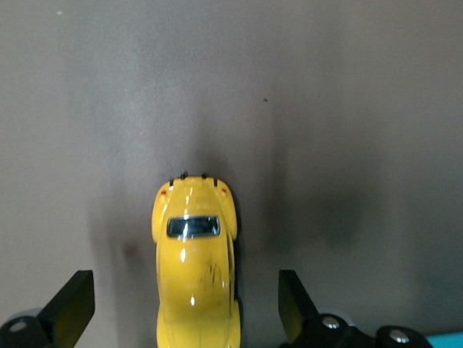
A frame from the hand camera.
### Under 0.01 meters from my fingertips to the car at pixel (195, 263)?
No.

